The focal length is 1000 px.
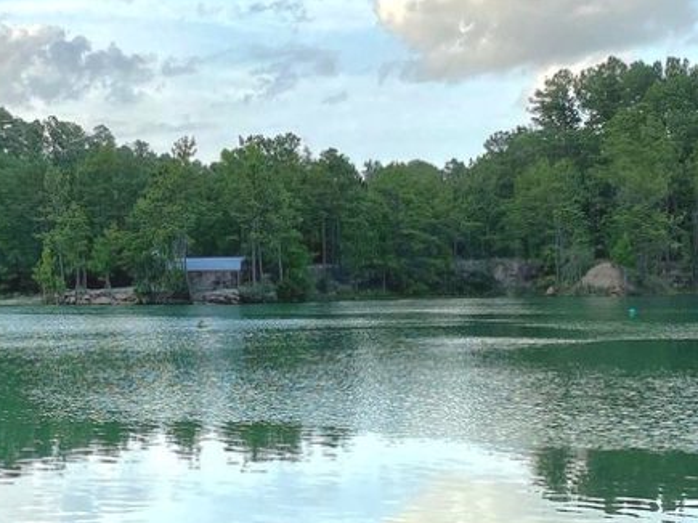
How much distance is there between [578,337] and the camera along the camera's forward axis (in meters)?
40.4

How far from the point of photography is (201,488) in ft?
46.5

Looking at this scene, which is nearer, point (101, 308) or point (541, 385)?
point (541, 385)

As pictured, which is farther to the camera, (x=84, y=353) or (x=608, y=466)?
(x=84, y=353)

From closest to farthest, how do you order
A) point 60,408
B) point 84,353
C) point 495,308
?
point 60,408 → point 84,353 → point 495,308

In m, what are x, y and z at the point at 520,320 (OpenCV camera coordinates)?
(8.81, 3.03, 52.48)

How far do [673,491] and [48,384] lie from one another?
56.6 feet

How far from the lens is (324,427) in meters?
19.5

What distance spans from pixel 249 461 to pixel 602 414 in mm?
8297

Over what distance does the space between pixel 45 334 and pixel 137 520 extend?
33728 mm

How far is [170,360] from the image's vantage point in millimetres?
33126

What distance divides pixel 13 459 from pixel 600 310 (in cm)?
4908

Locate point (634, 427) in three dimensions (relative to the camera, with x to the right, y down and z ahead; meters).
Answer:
(5.37, 3.14, 19.38)

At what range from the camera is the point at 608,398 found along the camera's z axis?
23.3m

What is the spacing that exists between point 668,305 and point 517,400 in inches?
1786

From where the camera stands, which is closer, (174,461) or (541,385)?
(174,461)

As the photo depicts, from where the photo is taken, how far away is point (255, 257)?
7903 centimetres

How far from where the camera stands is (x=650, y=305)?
65.8 m

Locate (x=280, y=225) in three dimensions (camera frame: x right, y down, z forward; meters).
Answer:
(-5.39, -2.81, 77.53)

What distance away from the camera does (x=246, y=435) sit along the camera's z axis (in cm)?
1862

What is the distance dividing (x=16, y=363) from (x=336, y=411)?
46.8ft

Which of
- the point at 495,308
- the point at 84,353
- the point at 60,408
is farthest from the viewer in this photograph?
the point at 495,308

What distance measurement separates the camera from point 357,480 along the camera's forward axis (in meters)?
14.8
